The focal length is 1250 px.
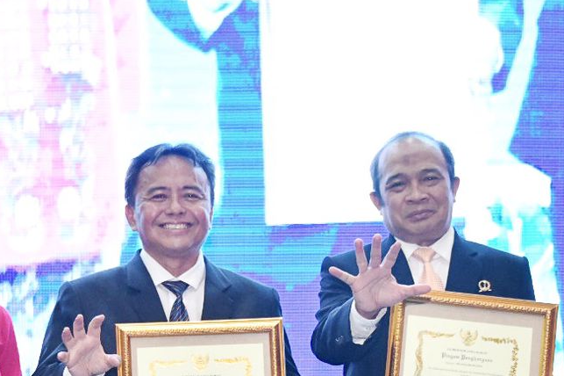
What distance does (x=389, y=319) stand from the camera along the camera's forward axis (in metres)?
2.78

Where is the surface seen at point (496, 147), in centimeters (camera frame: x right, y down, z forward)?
(76, -14, 455)

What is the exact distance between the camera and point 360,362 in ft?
9.38

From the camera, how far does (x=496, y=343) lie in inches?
108

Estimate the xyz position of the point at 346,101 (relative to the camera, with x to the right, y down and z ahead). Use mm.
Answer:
(225, -300, 4458)

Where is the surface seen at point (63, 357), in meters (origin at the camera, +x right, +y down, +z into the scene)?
(-0.46, 0.36, 2.60)

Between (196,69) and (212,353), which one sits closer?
(212,353)

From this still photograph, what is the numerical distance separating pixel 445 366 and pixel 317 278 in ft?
6.14

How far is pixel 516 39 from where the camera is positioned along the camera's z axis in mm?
4614

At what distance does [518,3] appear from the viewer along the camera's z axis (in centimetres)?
463

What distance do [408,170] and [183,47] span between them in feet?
6.02

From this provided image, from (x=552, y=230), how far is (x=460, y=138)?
1.56ft

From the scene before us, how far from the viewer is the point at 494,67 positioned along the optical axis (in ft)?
15.0

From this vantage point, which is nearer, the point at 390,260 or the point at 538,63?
the point at 390,260

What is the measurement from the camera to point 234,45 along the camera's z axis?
4.52 meters

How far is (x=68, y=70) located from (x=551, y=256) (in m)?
1.85

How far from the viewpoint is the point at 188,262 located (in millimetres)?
2801

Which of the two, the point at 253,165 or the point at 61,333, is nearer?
the point at 61,333

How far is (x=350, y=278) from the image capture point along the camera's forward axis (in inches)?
108

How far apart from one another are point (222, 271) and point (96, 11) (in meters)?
1.84

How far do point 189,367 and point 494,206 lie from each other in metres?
2.19
